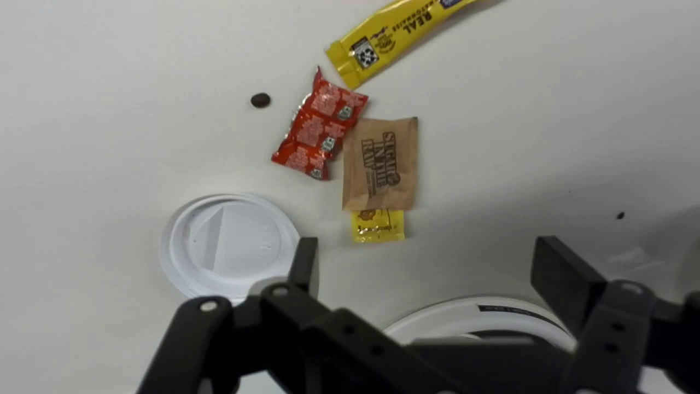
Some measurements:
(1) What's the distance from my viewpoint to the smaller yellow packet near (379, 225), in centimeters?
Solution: 28.0 centimeters.
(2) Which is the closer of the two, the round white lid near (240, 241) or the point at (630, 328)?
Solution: It looks like the point at (630, 328) is nearer.
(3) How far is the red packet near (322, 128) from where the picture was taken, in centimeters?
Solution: Approximately 24.7 centimeters.
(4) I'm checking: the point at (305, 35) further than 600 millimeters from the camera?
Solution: no
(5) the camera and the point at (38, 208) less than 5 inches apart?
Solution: no
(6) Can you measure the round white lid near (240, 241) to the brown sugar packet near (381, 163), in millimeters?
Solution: Looks like 113 millimeters.
